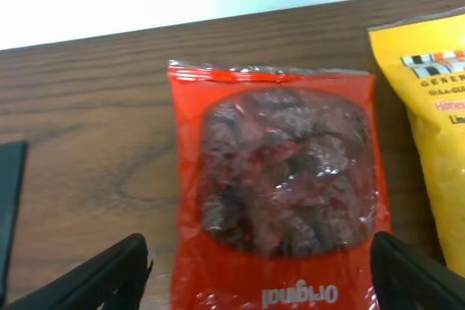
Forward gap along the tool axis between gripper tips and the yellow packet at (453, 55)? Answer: Roughly 8.9 centimetres
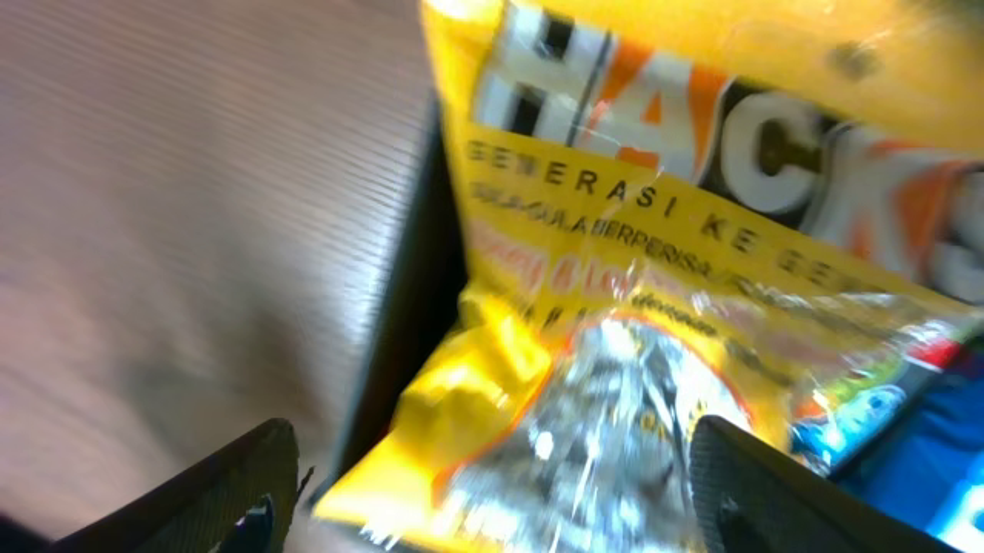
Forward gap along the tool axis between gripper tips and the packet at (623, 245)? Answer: Roughly 4.1 centimetres
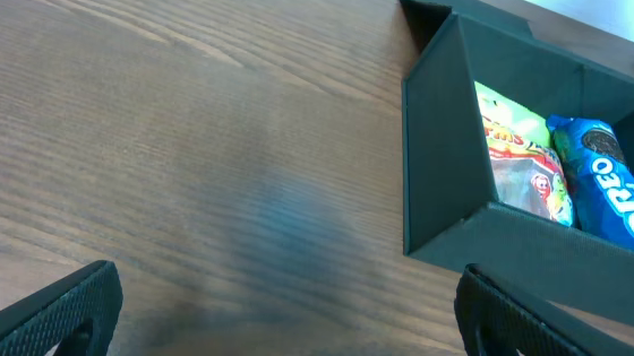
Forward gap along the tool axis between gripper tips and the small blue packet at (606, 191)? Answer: Roughly 16.4 centimetres
